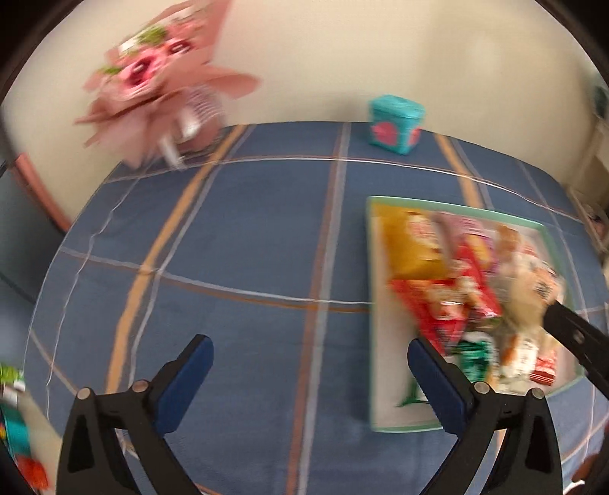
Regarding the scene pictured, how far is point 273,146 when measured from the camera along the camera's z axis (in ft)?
1.223

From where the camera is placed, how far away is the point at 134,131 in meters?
0.238

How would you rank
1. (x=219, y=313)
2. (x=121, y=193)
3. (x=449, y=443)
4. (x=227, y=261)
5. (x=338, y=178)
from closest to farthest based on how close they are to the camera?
(x=449, y=443) < (x=219, y=313) < (x=227, y=261) < (x=338, y=178) < (x=121, y=193)

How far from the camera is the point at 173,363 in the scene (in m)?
0.076

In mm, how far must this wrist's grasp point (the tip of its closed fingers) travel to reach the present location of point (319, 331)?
80

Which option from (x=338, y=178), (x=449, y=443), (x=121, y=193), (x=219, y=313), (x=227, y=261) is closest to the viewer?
(x=449, y=443)

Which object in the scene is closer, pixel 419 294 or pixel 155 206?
pixel 419 294

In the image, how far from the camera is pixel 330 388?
0.178 m

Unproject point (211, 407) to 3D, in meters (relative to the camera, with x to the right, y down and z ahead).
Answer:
(-0.087, 0.127, 0.171)

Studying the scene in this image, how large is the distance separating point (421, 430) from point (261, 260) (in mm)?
224

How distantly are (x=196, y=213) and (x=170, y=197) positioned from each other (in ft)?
0.287

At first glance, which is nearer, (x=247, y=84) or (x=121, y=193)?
(x=247, y=84)

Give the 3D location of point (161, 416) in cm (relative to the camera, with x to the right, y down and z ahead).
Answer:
(-4.8, 4.9, 5.4)

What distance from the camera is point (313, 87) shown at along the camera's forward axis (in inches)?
14.33

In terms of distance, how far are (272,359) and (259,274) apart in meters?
0.090

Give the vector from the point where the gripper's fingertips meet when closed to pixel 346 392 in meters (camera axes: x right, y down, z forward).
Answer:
(0.032, 0.070, 0.044)

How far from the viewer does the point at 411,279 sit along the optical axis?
184 mm

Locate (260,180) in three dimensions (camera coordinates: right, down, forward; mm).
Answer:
(-70, -128, 322)

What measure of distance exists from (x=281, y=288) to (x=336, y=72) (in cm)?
41.5

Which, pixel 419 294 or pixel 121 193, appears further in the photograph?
pixel 121 193

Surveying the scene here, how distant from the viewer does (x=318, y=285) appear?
23.1 cm

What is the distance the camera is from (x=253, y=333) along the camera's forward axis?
20.9 centimetres

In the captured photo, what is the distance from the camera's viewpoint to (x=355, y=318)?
0.688 feet

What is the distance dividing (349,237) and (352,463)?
228mm

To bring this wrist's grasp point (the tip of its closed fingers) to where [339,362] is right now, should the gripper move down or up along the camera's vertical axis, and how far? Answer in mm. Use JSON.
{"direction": "down", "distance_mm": 47}

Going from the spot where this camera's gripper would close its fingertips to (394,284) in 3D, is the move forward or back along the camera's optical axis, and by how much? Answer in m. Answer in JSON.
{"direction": "forward", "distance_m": 0.049}

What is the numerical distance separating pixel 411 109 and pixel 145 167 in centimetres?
56.0
